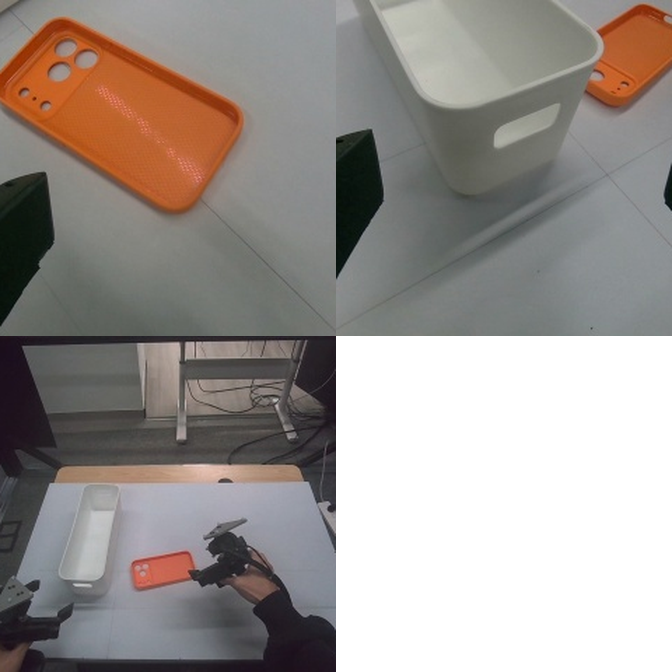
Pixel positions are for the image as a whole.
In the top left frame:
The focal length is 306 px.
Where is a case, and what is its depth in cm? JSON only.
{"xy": [120, 111], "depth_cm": 19.4}
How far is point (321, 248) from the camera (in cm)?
15.8
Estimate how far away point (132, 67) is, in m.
0.204
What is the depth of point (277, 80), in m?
0.194
